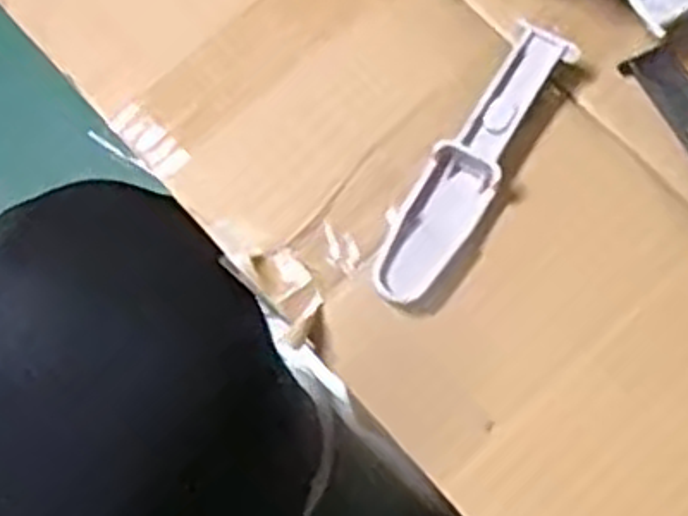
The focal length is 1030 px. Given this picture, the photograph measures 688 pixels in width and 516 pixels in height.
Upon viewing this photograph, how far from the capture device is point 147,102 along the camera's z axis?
353 mm

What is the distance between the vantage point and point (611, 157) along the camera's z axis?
336 millimetres

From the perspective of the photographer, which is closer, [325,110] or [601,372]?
[601,372]

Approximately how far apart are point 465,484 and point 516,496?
0.016m

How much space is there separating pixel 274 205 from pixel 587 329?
10.7cm

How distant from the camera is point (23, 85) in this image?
83.0 cm

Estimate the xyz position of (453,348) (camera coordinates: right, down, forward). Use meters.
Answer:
(0.034, 0.028, 0.319)

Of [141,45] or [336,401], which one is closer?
[336,401]

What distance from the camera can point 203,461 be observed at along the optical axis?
337mm

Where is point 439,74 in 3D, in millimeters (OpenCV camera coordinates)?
(32, -62, 349)

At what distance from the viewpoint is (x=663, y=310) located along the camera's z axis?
0.316 m

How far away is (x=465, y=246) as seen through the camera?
32.4 cm

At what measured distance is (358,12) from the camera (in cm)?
35.8

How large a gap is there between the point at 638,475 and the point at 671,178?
96 millimetres

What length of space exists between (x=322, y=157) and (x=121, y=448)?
0.115 meters

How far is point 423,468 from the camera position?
1.028 feet

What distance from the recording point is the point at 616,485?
0.304 meters

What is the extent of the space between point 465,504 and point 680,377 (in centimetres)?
7.5

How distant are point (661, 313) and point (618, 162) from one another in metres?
0.052

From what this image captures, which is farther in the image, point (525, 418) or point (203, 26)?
point (203, 26)

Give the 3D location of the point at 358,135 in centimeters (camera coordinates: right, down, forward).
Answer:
(0.5, -4.1, 34.1)
